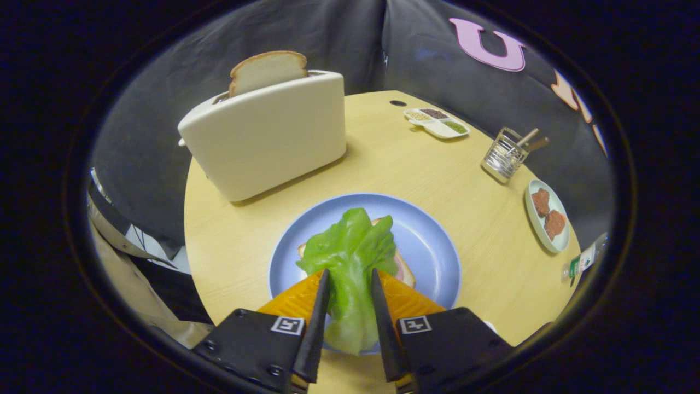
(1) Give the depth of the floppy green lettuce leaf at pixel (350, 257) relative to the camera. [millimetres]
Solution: 139 millimetres.
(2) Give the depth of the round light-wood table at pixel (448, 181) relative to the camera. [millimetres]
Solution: 288 millimetres.
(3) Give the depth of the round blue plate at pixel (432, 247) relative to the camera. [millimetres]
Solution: 193 millimetres.
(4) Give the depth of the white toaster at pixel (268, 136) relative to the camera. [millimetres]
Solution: 178 millimetres.
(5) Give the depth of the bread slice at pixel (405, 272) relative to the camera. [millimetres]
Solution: 164 millimetres.
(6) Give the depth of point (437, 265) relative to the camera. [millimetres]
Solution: 181 millimetres.
